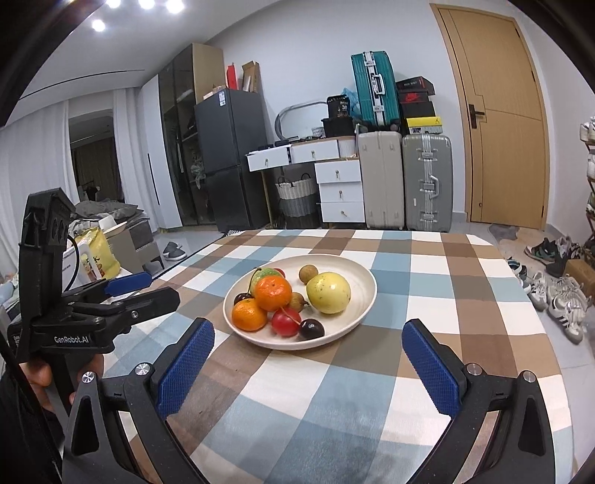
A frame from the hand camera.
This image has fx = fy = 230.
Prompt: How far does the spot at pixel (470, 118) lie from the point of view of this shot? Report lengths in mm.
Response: Approximately 1684 mm

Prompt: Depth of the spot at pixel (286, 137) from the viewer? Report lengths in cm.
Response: Approximately 263.3 cm

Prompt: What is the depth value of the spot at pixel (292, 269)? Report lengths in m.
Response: Approximately 0.436 m

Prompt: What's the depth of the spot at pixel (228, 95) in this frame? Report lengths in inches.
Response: Approximately 80.6 in

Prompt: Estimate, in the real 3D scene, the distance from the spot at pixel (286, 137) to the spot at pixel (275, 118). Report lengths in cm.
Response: Approximately 33.5 cm

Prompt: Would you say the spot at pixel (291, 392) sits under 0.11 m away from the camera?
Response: No

